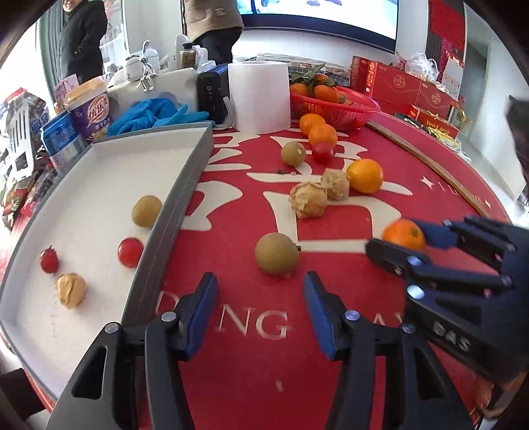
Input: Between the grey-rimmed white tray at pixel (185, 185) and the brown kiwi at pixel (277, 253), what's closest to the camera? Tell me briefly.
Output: The brown kiwi, I think.
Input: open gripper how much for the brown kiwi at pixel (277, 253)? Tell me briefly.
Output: Looks like 0.03 meters.
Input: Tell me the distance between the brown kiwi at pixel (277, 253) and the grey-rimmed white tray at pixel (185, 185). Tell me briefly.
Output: I'd say 0.10 meters.
